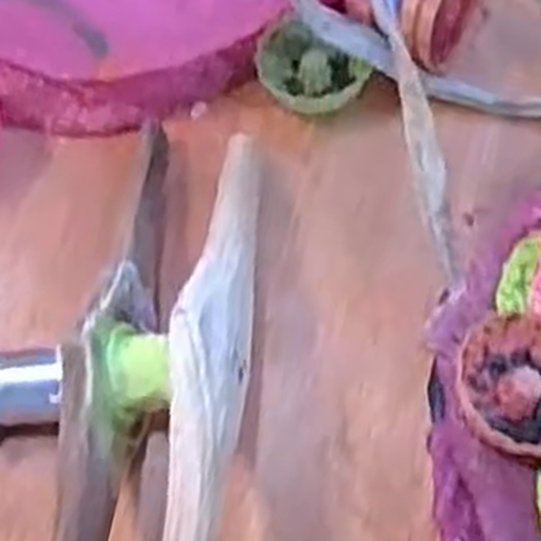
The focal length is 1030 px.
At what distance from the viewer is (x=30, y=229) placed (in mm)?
558

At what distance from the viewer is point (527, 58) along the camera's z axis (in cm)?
59.7

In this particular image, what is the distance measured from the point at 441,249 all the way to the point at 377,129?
4.09 inches

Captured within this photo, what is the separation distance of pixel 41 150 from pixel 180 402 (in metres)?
0.218

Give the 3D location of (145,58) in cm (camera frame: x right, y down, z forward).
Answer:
(-6.6, -11.1, 56.4)

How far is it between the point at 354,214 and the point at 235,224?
73 millimetres

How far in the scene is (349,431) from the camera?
1.582ft

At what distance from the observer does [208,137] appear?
1.920 ft

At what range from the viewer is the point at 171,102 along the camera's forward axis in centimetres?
57.8

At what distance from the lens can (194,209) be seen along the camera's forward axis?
560 mm

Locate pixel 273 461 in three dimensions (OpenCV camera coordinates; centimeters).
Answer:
(0.1, 9.0, 48.0)

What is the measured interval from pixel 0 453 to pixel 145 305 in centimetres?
10.0

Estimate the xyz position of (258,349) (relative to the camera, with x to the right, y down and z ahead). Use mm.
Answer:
(-6, 39, 505)

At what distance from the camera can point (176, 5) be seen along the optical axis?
22.87 inches

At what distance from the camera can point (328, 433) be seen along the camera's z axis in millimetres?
483

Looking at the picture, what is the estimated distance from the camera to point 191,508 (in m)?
0.398

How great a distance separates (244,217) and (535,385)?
6.63 inches

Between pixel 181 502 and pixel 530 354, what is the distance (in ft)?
0.539
